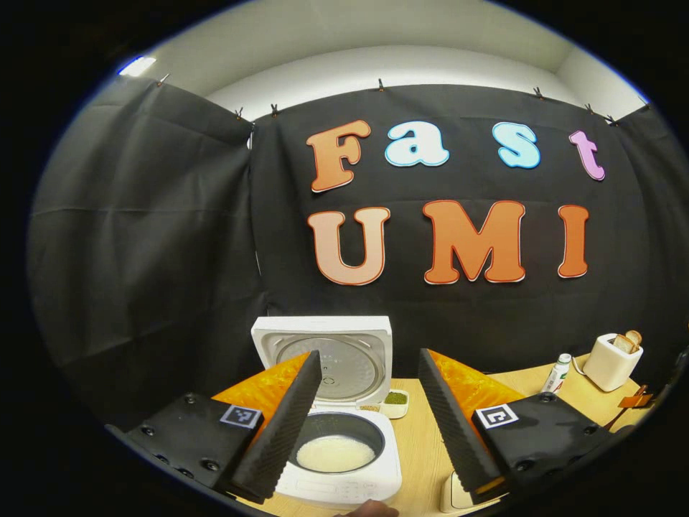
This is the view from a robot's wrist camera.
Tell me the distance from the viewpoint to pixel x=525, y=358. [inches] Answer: 20.9 inches.
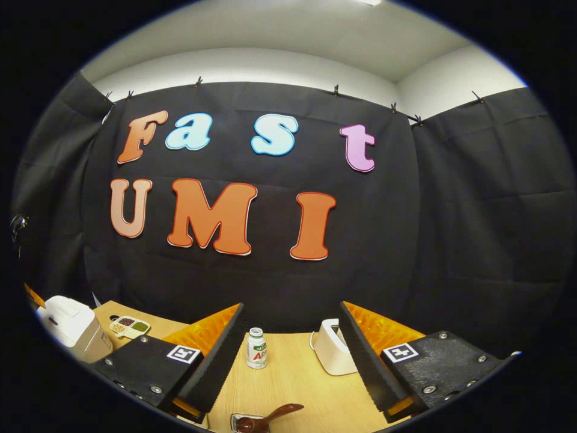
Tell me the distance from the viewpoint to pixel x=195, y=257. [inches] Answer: 28.5 inches.
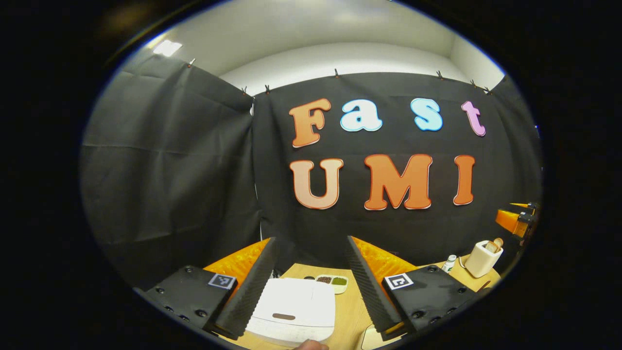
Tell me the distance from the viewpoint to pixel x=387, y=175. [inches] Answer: 27.0 inches.
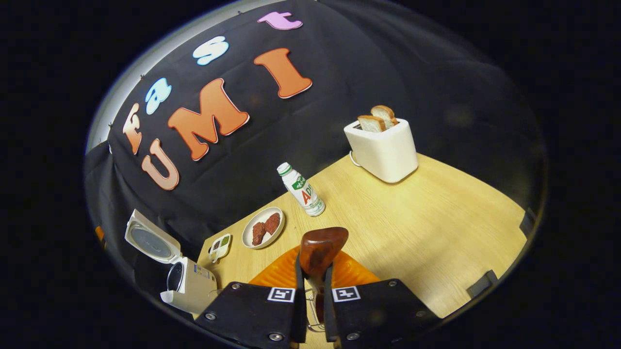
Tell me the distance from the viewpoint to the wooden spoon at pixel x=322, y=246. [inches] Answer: 3.4 inches.
